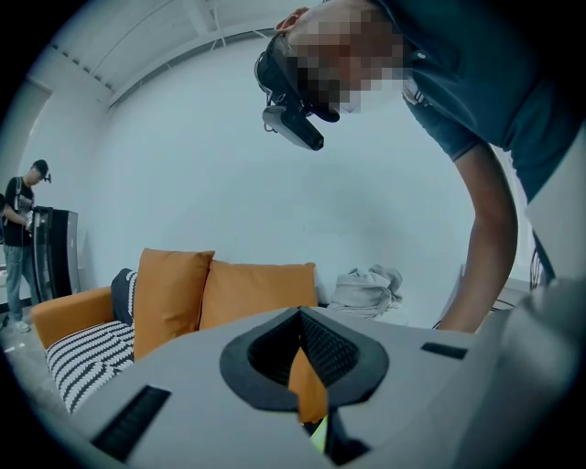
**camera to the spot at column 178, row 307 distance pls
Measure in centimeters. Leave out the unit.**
28.9

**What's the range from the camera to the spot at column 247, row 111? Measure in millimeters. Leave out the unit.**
491

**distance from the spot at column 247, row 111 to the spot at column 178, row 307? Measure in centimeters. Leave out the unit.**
80.9

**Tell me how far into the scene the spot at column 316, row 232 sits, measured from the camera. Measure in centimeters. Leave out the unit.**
45.4

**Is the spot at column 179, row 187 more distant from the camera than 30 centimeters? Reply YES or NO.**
YES

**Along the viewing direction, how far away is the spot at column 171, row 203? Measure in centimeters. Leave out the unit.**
49.5

